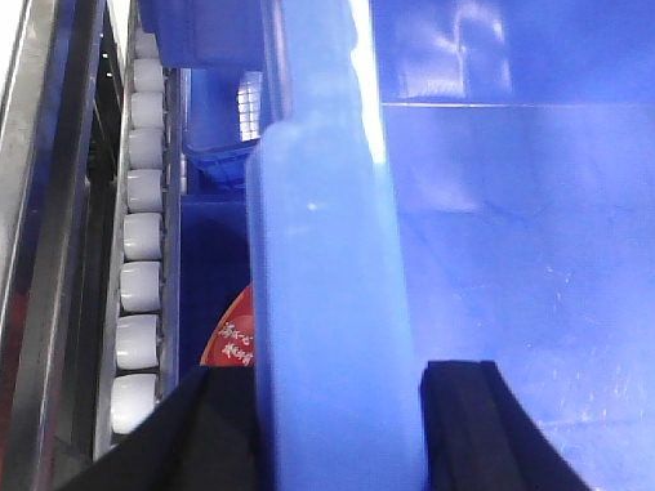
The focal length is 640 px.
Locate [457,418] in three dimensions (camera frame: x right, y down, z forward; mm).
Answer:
(18, 24, 89)

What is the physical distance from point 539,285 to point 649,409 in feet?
0.228

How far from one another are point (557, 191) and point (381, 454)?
0.253 meters

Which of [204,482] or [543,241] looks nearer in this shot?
[204,482]

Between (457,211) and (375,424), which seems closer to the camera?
(375,424)

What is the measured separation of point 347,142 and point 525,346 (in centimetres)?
21.8

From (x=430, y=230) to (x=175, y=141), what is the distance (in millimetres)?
205

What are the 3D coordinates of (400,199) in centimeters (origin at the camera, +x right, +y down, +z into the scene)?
(3.4, -2.2, 29.5)

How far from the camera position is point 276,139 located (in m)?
0.090

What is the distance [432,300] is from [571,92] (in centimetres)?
13.0

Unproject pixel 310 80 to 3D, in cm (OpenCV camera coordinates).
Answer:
(-0.3, -2.5, 9.5)

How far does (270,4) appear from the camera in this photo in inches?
4.12

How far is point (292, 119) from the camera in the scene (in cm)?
9.2

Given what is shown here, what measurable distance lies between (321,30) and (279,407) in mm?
58

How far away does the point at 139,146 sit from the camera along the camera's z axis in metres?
0.445

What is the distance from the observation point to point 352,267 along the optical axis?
0.288ft

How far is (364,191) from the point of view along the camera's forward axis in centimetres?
9.0

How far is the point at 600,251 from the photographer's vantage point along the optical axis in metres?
0.302

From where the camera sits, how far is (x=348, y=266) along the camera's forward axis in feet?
0.288

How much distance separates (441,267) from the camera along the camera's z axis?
29.0cm
